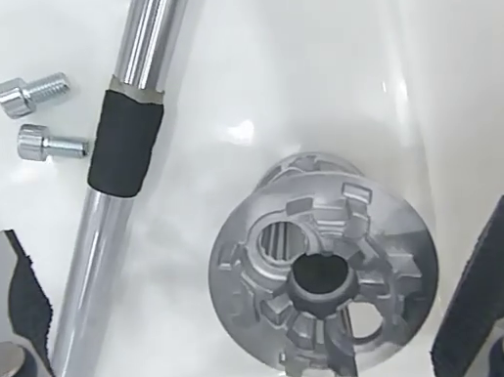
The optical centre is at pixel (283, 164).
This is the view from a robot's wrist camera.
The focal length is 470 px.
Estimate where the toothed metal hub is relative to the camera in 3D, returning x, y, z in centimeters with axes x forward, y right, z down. (11.3, 1.2, 2.2)
